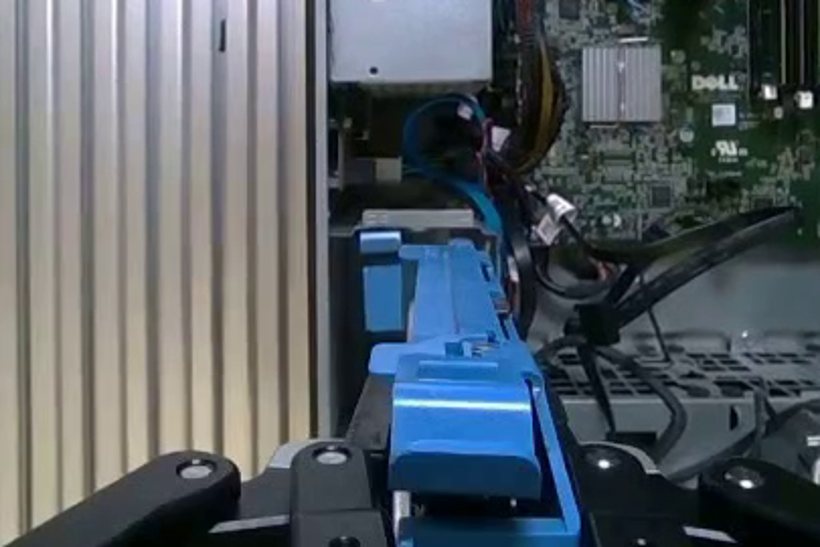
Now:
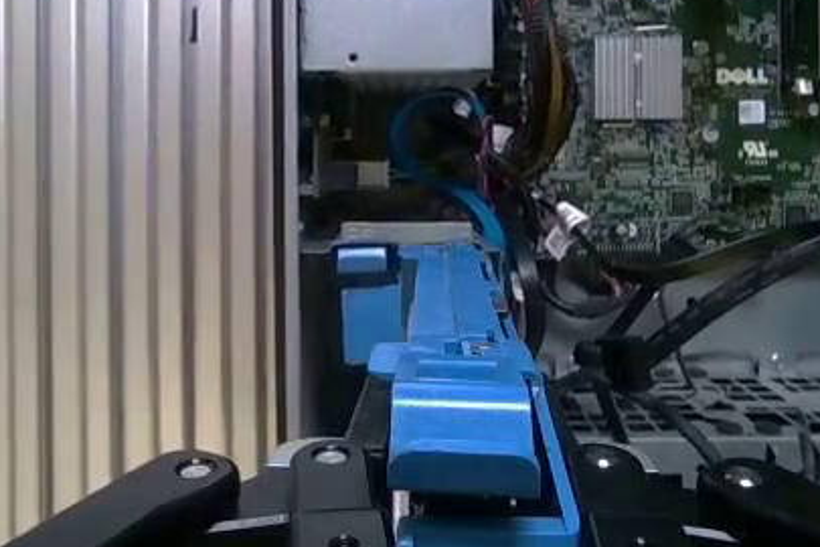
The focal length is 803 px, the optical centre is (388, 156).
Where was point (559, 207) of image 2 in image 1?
[550, 199]
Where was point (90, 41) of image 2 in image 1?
[129, 50]
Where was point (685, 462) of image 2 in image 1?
[658, 420]
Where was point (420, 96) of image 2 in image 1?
[429, 101]
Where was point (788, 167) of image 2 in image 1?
[756, 164]
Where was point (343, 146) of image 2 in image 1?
[361, 145]
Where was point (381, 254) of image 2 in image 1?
[397, 236]
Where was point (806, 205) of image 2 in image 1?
[773, 198]
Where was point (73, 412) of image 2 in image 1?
[114, 384]
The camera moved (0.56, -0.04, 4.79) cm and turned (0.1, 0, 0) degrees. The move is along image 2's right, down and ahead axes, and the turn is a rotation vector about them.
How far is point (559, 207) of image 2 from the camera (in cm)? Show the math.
In image 1: (550, 199)
Lens distortion: small
Corrected for the turn = (550, 199) rotated by (-0.1, 0, 0) degrees = (550, 200)
Parallax in x = 550 - 559 = -9 px, too small to triangulate
Depth by eye: about 32.7 cm
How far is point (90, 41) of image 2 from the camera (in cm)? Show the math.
In image 1: (129, 50)
Lens distortion: small
Corrected for the turn = (129, 50) rotated by (-0.1, 0, 0) degrees = (129, 51)
Parallax in x = 129 - 90 = 39 px
Pixels from centre = 129 - 388 = -259 px
Depth = (focal length * move right - pixels from centre * move ahead) / parallax = (803 * 0.56 - (-259) * 4.79) / 39 = (449.68 - (-1240.61)) / 39 = 1690.29 / 39 = 43.3 cm
